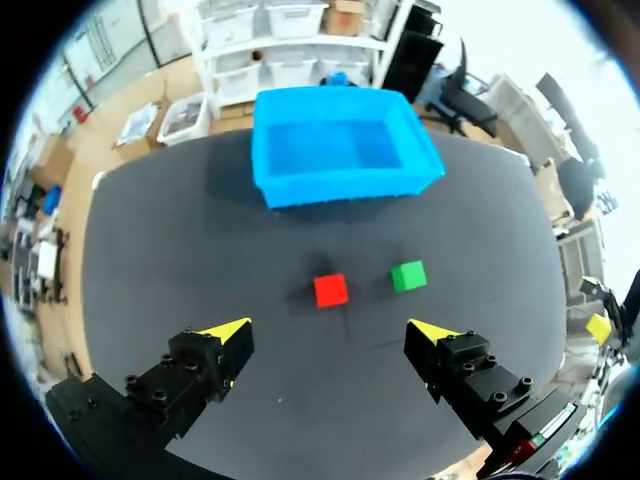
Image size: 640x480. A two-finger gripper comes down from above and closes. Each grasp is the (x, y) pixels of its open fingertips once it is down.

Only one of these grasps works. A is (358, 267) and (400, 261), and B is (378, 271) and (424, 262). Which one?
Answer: B

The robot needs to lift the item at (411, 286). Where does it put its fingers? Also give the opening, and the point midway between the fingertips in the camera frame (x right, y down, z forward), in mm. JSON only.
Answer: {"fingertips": [[401, 254], [408, 300]], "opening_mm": 59, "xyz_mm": [96, 41, 254]}

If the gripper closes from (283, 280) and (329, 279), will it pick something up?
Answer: No

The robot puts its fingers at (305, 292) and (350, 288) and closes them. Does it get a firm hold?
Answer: Yes

